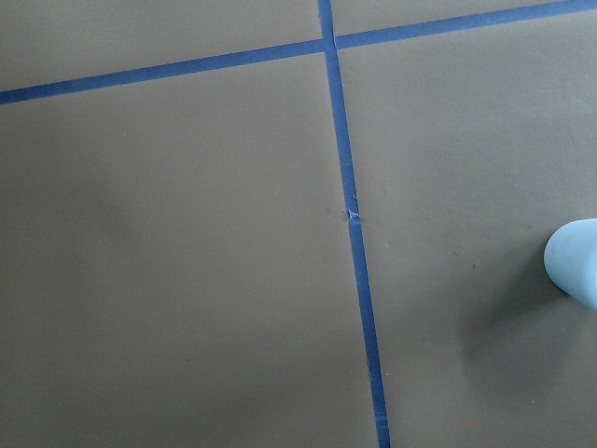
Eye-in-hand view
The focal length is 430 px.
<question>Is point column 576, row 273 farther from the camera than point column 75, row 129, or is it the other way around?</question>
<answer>point column 75, row 129</answer>
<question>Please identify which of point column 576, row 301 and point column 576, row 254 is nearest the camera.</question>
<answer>point column 576, row 254</answer>
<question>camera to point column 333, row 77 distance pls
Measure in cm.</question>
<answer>33.8</answer>
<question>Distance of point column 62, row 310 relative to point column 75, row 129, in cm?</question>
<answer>14.9</answer>
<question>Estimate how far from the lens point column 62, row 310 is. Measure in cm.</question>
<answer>35.9</answer>
